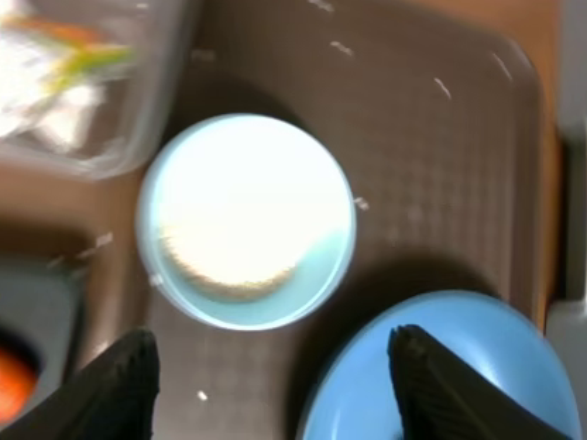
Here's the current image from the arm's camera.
In a straight line, how far is the blue plate at column 487, row 333 from the fingertips?
(A) 5.6 in
(B) 11.4 in
(C) 47.1 in
(D) 23.2 in
B
Find the distance between the light-blue cup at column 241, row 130 and the camera.
(A) 10.4 in
(B) 21.6 in
A
sideways move needed to align with the light-blue cup in inches?
0.7 in to the left
